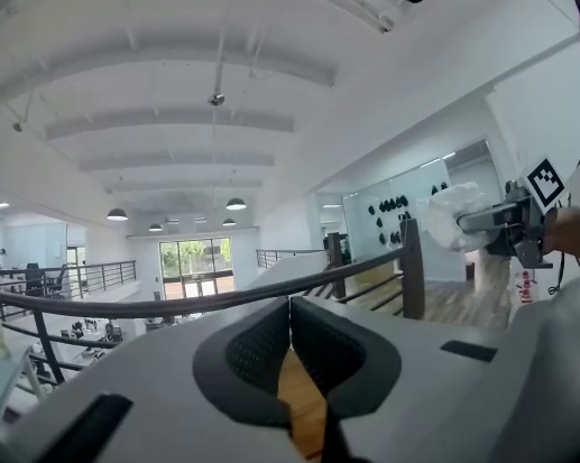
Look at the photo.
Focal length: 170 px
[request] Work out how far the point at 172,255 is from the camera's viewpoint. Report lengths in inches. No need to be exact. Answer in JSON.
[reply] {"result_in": 258}
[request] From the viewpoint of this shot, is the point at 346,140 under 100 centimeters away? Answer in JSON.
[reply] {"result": false}
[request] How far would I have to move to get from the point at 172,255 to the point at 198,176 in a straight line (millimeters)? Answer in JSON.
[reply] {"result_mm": 4050}
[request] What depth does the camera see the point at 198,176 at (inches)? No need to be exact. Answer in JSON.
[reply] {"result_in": 185}
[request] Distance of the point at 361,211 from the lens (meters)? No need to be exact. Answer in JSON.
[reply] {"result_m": 4.37}
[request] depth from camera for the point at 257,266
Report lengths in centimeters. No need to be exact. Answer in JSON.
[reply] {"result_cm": 735}
